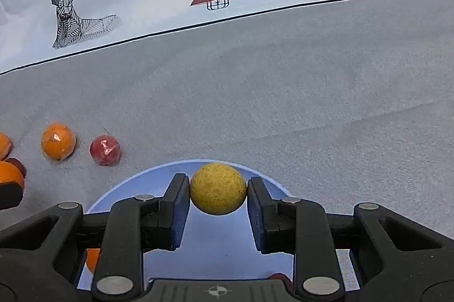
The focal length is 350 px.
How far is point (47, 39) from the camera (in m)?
0.54
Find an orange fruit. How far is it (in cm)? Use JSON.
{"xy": [59, 140], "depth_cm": 33.4}
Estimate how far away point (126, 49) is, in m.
0.46
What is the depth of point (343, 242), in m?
0.09
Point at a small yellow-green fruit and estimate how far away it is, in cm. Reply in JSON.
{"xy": [217, 186], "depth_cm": 13.3}
